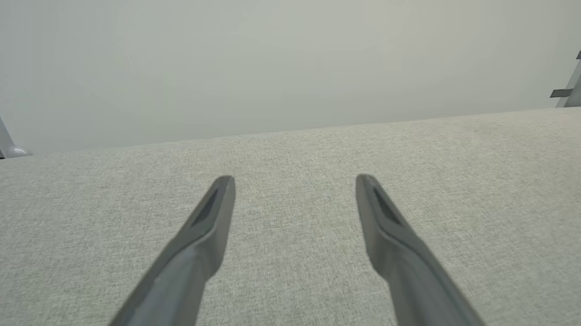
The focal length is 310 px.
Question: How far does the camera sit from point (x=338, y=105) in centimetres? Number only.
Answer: 60.0

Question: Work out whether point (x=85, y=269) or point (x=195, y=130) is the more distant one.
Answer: point (x=195, y=130)

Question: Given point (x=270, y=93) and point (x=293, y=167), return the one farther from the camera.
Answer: point (x=270, y=93)

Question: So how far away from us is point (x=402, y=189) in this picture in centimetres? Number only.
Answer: 24.6

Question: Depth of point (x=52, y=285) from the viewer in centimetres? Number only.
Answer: 16.6

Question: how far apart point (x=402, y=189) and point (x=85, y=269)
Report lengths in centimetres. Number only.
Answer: 22.9

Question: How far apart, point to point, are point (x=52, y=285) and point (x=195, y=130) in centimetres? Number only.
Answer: 42.6

